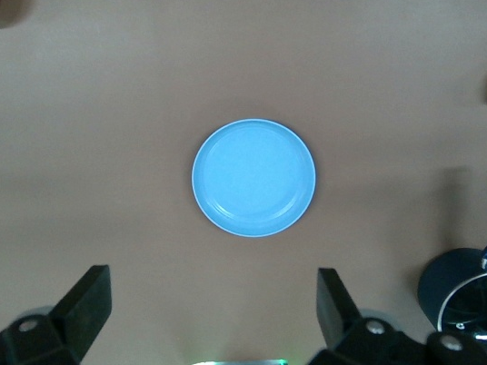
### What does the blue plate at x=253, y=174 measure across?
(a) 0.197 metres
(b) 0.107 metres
(a)

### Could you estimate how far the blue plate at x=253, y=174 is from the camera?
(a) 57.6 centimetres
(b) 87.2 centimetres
(a)

